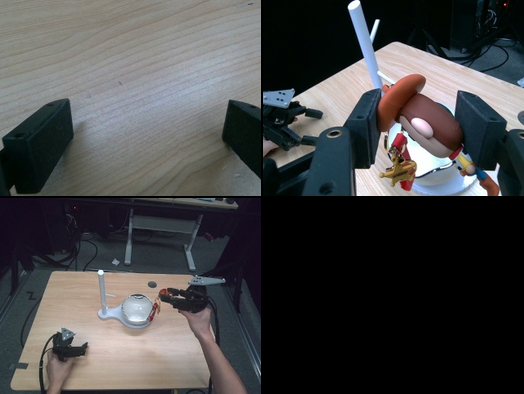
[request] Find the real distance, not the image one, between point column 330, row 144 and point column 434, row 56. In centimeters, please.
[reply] 56.4 cm
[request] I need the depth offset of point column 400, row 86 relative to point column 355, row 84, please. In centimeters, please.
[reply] -47.0 cm
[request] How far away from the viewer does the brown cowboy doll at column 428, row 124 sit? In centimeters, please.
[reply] 9.0 cm
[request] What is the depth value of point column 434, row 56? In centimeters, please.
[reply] 58.4 cm
